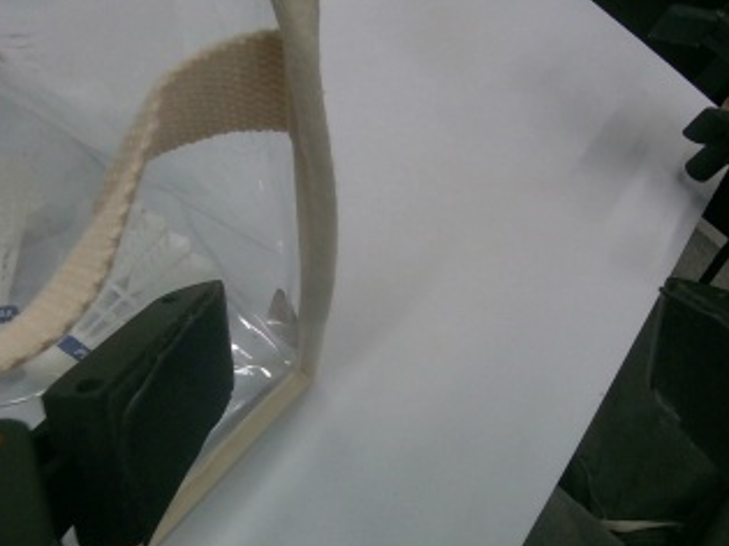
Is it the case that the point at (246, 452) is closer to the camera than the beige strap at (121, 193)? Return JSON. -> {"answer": false}
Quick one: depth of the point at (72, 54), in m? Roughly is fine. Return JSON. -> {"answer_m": 0.30}
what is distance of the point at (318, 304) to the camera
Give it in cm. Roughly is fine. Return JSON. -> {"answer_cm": 17}
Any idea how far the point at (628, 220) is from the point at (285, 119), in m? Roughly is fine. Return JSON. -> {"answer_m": 0.35}
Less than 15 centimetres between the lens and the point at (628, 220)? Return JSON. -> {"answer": false}
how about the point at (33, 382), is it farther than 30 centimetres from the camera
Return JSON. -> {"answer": false}
